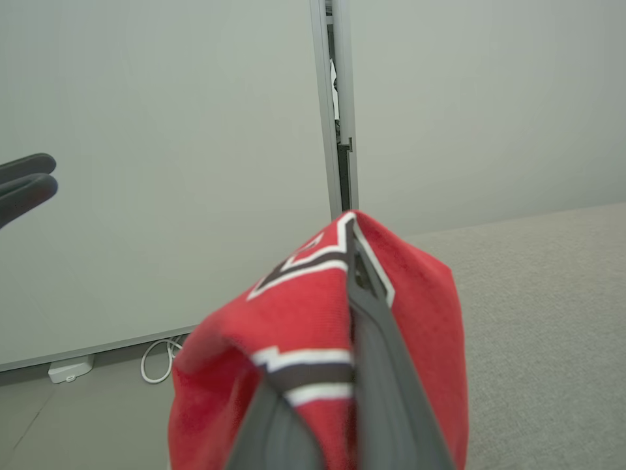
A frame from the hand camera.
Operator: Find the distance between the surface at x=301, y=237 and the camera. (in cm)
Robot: Maybe 81.4 centimetres.
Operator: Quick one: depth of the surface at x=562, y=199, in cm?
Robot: It's 89.6 centimetres away.
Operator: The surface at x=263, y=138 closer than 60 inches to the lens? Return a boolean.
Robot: True
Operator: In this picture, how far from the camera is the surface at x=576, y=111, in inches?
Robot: Approximately 31.0 inches.
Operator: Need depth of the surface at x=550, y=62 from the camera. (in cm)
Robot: 72.6 centimetres or so.
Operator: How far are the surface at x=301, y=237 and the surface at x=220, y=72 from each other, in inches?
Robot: About 15.8 inches apart.
